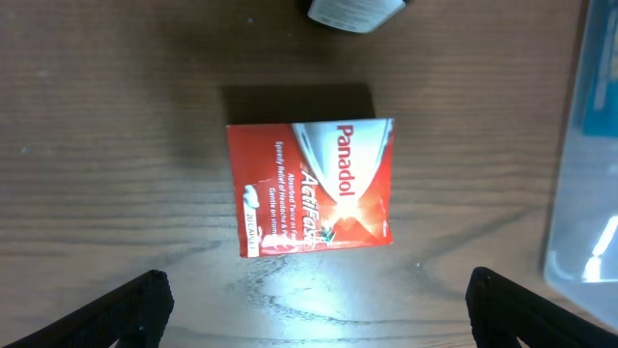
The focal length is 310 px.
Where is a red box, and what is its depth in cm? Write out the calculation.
Pixel: (312, 167)
Endpoints: (235, 191), (390, 184)
Apparent size = √((390 - 235)² + (191 - 184)²) = 155 px
Actual size ≈ 8.2 cm
Distance from the camera = focal length × actual size / apparent size = 310 × 8.2 / 155 = 16.4 cm
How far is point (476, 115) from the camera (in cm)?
20.4
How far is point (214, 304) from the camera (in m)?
0.200
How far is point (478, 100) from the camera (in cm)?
20.3
